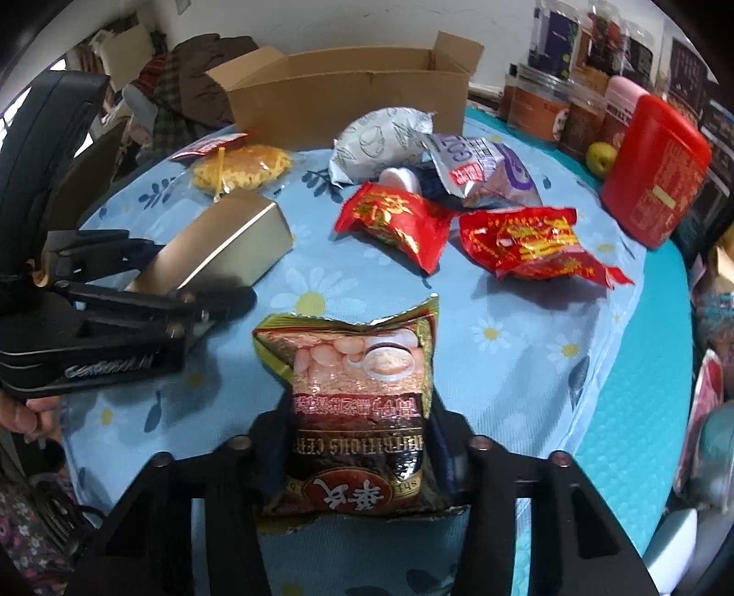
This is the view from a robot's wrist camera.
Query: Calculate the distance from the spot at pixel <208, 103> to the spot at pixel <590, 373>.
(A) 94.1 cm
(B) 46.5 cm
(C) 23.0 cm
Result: (A)
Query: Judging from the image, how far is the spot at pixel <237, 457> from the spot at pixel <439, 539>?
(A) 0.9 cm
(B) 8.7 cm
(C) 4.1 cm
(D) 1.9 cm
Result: (B)
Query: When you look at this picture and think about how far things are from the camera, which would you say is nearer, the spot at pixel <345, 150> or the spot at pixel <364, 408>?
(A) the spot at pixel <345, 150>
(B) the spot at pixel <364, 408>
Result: (B)
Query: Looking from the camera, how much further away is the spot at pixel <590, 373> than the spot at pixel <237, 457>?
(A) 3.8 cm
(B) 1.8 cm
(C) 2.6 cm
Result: (A)
